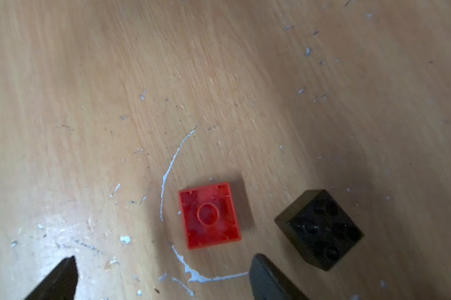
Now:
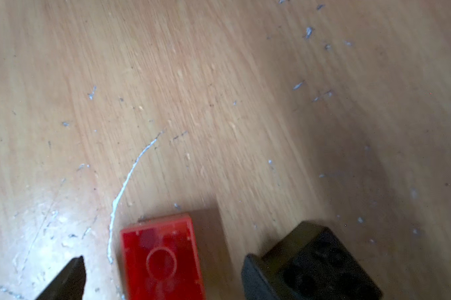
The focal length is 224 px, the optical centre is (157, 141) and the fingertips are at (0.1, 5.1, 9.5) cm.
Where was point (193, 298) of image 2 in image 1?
[232, 237]
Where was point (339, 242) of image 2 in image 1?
[333, 199]
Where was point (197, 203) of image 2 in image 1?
[227, 177]
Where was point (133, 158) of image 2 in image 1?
[177, 144]
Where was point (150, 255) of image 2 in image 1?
[200, 208]
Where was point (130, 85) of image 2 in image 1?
[172, 89]
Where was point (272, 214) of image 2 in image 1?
[283, 185]
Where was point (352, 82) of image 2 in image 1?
[341, 89]
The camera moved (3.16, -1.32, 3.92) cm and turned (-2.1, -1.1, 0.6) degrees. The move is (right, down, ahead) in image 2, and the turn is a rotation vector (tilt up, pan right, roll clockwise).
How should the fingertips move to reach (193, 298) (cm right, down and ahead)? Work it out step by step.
Same point in image 1: (232, 237)
Lens distortion: small
Without the rotation = (232, 237) rotated by (2.1, 1.1, -0.6) degrees = (237, 227)
Parallax in y = 227 - 298 = -71 px
Pixels from centre = 227 - 141 = 86 px
Depth = (focal length × move down - pixels from centre × move ahead) / parallax = (224 × (-1.32) - 86 × 3.92) / (-71) = (-295.68 - 337.12) / (-71) = -632.8 / (-71) = 8.9 cm
Right of the camera ≈ 1.4 cm
Down from the camera ≈ 5.9 cm
From the fingertips = (right, down, depth) - fingertips = (1.4, 5.9, 8.9) - (0.1, 5.1, 9.5) = (1.3, 0.8, -0.6) cm
Between the fingers? yes
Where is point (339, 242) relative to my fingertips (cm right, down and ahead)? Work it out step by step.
Same point in image 1: (333, 199)
Lens distortion: small
Without the rotation = (333, 199) rotated by (2.1, 1.1, -0.6) degrees = (339, 189)
Parallax in y = 189 - 242 = -53 px
Pixels from centre = 189 - 141 = 48 px
Depth = (focal length × move down - pixels from centre × move ahead) / parallax = (224 × (-1.32) - 48 × 3.92) / (-53) = (-295.68 - 188.16) / (-53) = -483.84 / (-53) = 9.1 cm
Right of the camera ≈ 7.4 cm
Down from the camera ≈ 3.9 cm
From the fingertips = (right, down, depth) - fingertips = (7.4, 3.9, 9.1) - (0.1, 5.1, 9.5) = (7.3, -1.2, -0.4) cm
Between the fingers? no
